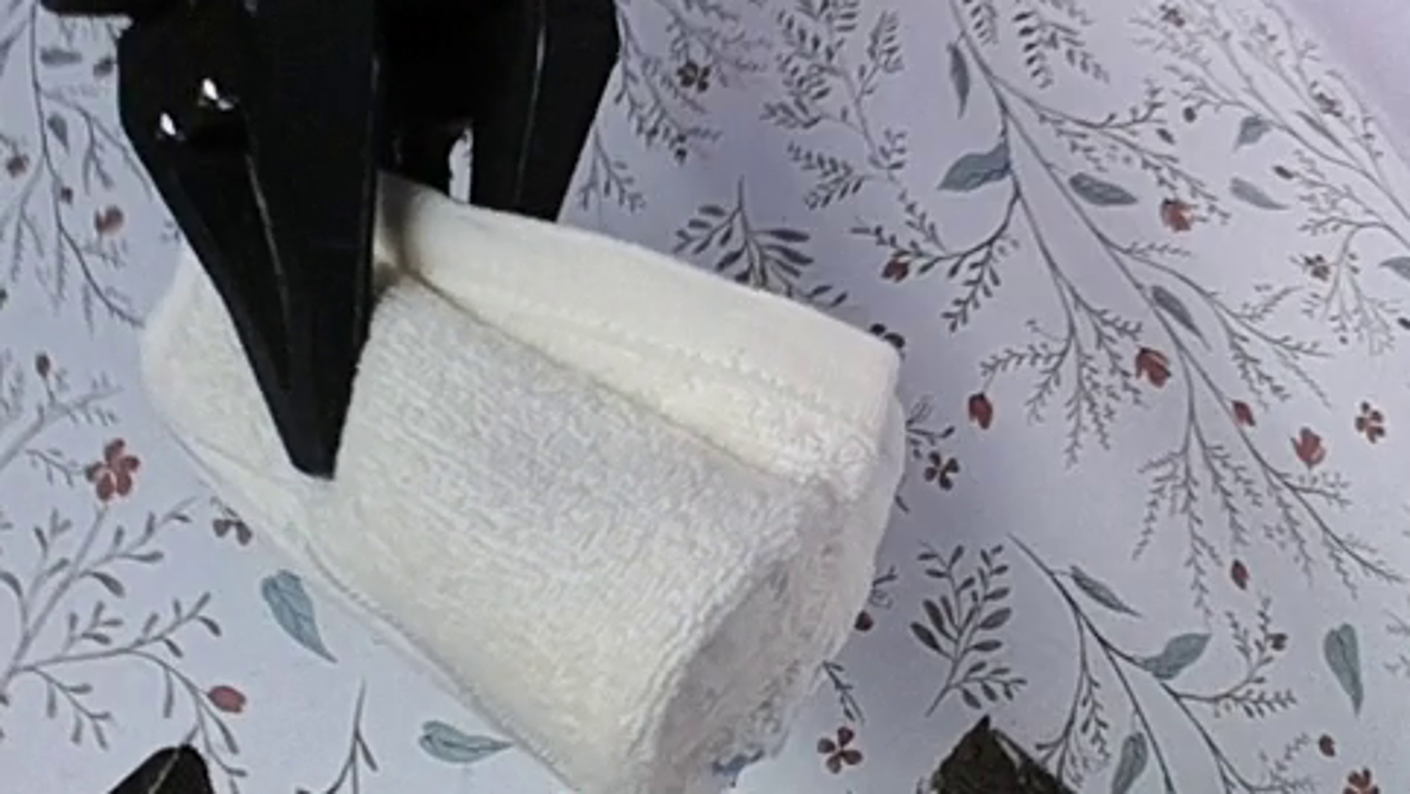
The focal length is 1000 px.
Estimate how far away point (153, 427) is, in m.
0.30
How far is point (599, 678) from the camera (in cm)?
10.9
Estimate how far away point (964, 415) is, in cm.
30.1
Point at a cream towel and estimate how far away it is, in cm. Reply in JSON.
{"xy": [608, 500], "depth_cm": 11.7}
